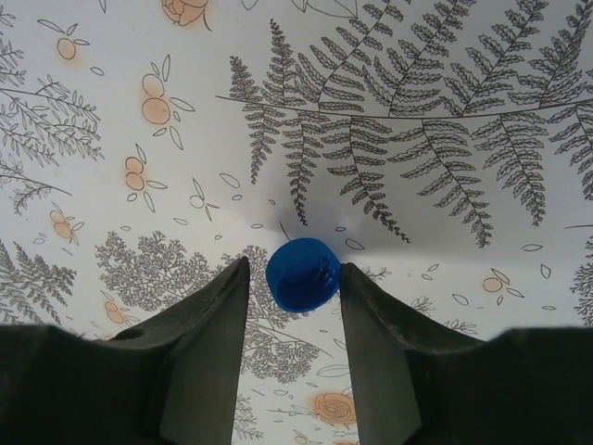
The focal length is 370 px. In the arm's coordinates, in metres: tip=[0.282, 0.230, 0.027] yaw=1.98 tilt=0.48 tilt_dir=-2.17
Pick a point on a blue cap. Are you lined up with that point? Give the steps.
Blue cap: at (303, 268)
Spot straight below the gripper: (294, 267)
Error right in the picture ≈ 0.004 m
Error up in the picture ≈ 0.001 m
Picture right, in the arm's axes = (cos(yaw), sin(yaw)) = (cos(1.98), sin(1.98)) = (-0.398, 0.917)
Picture up, in the arm's axes = (-sin(yaw), cos(yaw)) = (-0.917, -0.398)
Move = error right × picture right + error up × picture up = 0.004 × (-0.398, 0.917) + 0.001 × (-0.917, -0.398) = (-0.003, 0.003) m
Target = tip + move = (0.282, 0.230) + (-0.003, 0.003) = (0.279, 0.233) m
Distance to move = √((-0.003)² + 0.003²) = 0.004 m
Lined up (within 0.02 m)? 0.004 < 0.02, so yes
